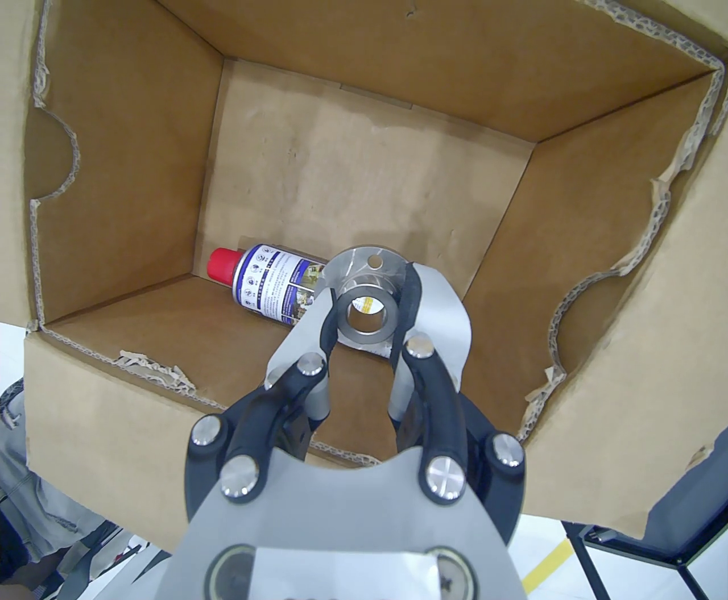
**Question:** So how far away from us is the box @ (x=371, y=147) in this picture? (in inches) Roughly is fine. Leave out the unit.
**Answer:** 10

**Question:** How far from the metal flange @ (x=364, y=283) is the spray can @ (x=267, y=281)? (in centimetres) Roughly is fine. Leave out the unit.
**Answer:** 13

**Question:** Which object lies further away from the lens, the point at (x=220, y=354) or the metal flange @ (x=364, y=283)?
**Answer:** point at (x=220, y=354)

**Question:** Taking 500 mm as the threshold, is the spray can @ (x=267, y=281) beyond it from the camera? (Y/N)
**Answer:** N.

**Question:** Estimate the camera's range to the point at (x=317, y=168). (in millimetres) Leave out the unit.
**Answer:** 253

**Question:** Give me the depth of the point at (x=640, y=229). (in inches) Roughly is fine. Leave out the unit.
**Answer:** 4

